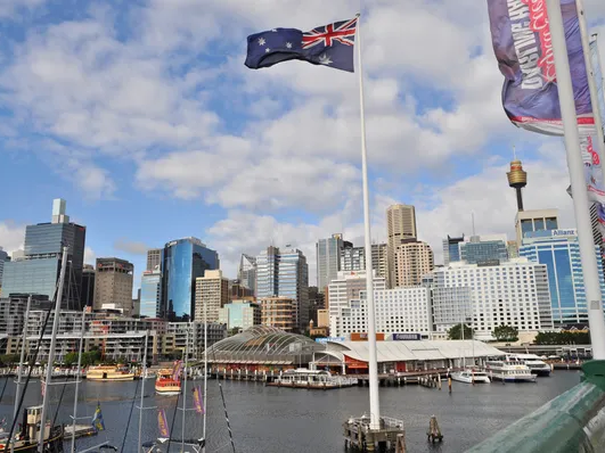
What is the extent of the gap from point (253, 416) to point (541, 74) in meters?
52.4

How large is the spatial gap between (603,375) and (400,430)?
94.9 ft

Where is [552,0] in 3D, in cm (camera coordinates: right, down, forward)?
(424, -385, 893)

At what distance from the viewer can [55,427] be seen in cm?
4282

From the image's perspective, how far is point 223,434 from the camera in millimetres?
47107

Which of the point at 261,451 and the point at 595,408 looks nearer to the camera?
the point at 595,408

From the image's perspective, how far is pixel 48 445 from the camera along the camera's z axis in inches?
1549

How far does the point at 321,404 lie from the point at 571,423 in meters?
66.5

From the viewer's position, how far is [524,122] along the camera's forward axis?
12.2 meters

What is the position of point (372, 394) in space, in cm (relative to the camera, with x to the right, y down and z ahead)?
(342, 831, 2573)

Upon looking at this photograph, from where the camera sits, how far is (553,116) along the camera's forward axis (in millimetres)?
11881

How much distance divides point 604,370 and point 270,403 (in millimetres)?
68138

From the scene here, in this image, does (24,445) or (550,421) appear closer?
(550,421)

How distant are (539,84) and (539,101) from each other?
0.38 m

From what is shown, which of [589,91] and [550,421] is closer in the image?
[550,421]

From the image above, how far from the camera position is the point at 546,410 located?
2760 millimetres

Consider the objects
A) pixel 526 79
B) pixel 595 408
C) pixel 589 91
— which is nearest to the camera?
pixel 595 408

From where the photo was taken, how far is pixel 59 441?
41.2 meters

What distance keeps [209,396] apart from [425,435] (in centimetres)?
4297

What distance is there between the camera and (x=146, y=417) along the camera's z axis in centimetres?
5817

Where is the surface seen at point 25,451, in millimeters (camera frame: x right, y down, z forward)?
(-20461, 16624, 37916)

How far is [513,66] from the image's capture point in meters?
12.4

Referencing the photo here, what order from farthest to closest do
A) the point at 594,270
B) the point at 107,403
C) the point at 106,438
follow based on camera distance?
the point at 107,403, the point at 106,438, the point at 594,270
